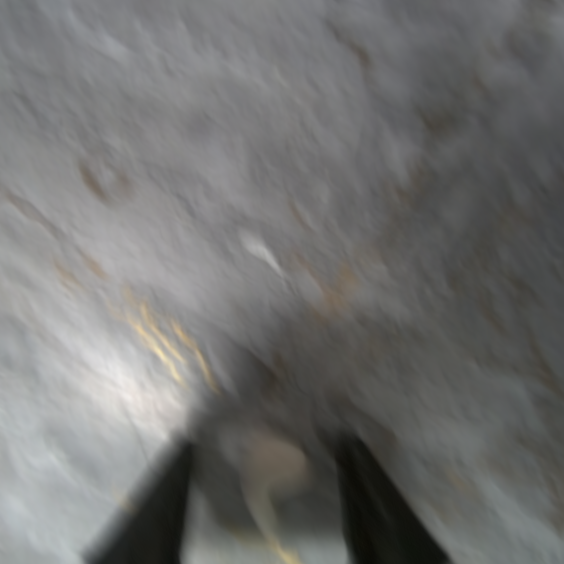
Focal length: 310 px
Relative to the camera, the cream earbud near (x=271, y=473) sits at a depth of ninety-seven millimetres.
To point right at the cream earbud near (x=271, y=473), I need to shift zero millimetres to the left and six millimetres down.
